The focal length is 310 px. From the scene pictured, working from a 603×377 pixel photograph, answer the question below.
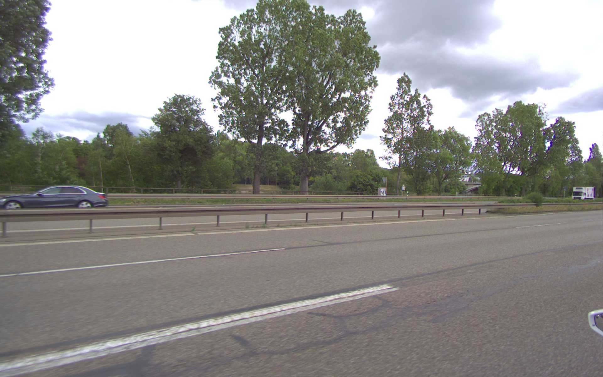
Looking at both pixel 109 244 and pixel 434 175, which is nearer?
pixel 109 244

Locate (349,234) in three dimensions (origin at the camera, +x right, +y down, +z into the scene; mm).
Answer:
(1476, 1353, 10045)

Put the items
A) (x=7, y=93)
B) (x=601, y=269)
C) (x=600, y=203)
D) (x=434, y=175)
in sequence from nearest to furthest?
(x=601, y=269)
(x=7, y=93)
(x=600, y=203)
(x=434, y=175)

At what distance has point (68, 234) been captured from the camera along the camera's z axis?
866 cm

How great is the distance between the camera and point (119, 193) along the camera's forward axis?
17394 mm

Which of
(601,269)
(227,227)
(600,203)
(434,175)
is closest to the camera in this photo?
(601,269)

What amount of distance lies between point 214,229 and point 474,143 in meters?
70.1

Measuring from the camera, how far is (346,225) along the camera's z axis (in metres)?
12.2

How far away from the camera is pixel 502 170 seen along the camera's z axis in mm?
72177

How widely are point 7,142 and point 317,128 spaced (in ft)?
99.8

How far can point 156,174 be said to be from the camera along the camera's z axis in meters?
35.1

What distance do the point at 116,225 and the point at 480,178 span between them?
72.2 meters

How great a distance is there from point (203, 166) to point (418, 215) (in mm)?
28397

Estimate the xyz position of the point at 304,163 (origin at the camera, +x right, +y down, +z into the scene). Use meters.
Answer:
(0.05, -3.27, 38.54)

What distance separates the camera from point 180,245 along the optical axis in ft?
24.2

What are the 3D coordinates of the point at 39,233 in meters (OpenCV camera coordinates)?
(-7.42, 1.16, 8.69)

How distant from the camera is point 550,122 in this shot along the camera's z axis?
247 ft

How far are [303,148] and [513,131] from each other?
2331 inches

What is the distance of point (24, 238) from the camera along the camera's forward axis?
7896 millimetres

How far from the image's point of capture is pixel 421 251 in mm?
7412

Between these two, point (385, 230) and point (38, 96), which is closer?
point (385, 230)

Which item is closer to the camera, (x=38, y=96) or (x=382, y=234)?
(x=382, y=234)

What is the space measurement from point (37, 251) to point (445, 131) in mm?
60096
